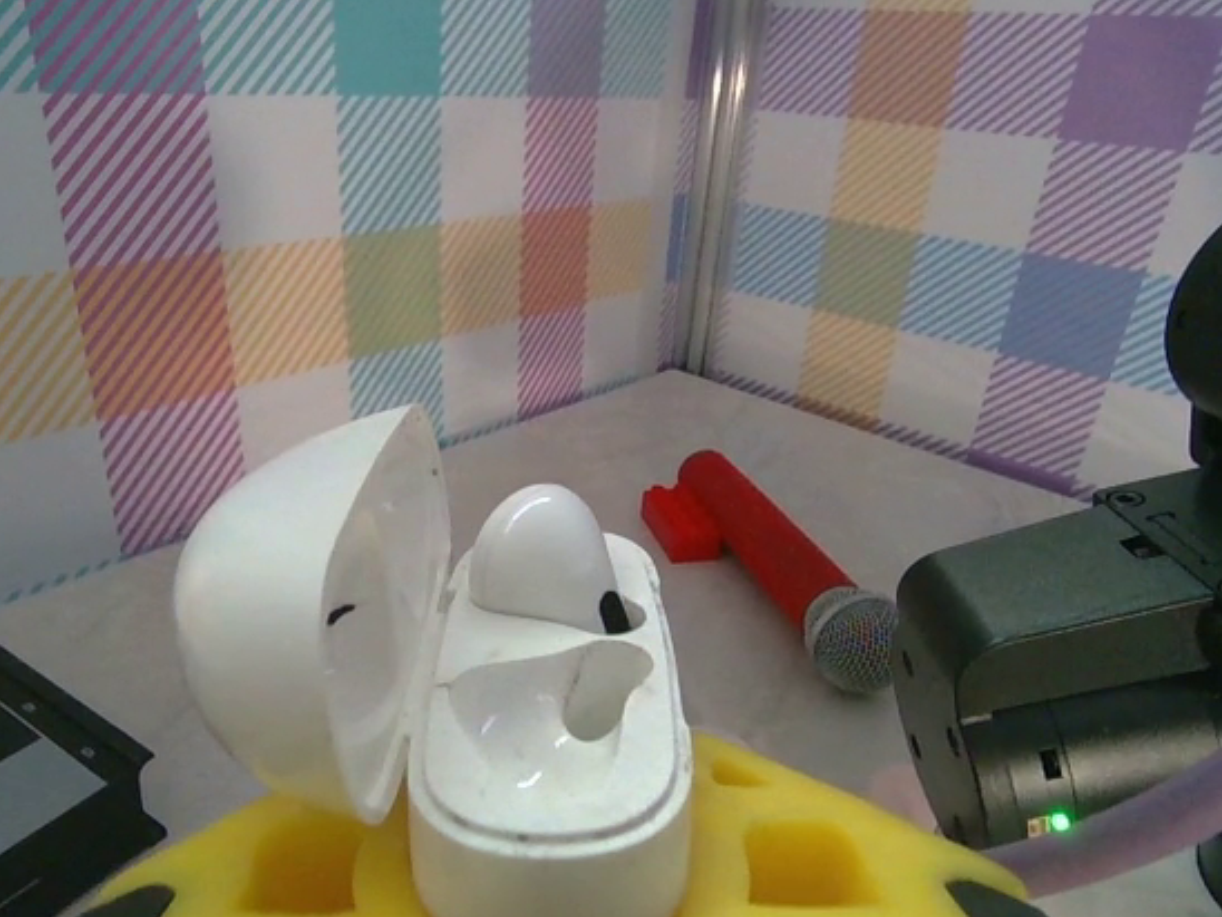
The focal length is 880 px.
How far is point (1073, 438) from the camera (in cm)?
72.9
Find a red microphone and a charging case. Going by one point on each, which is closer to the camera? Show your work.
Red microphone: at (712, 507), depth ~ 56.3 cm
Charging case: at (346, 668), depth ~ 6.1 cm
Compare the depths: 6.1 < 56.3
Answer: charging case
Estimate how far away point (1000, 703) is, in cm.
17.4
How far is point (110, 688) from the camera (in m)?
0.412
